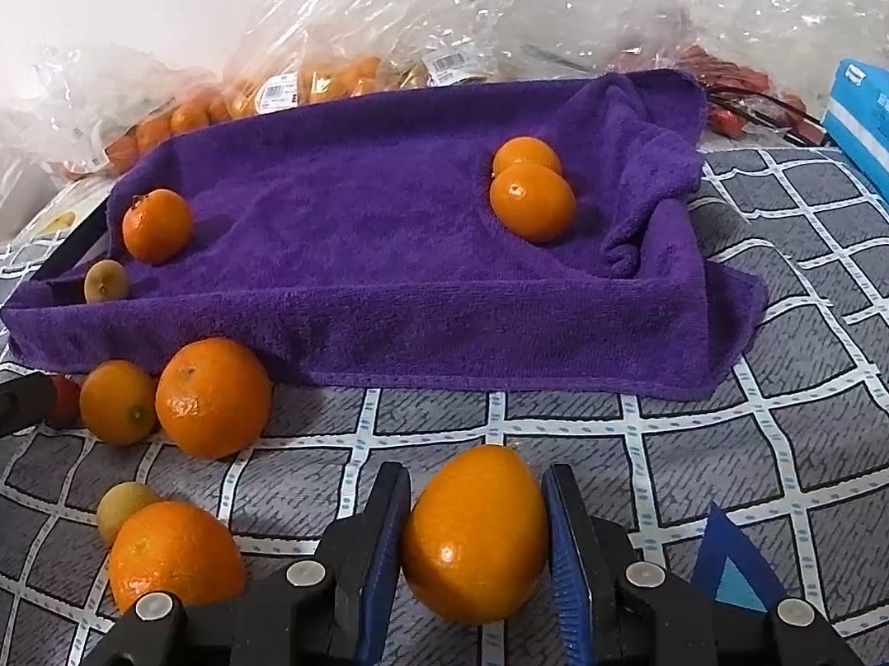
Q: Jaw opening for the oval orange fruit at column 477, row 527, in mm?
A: Probably around 29 millimeters.
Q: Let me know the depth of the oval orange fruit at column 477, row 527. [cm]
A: Around 9 centimeters.
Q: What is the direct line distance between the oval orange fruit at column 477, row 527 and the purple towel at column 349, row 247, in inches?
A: It's about 7 inches.
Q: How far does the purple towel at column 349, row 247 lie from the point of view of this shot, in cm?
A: The camera is 23 centimeters from the purple towel at column 349, row 247.
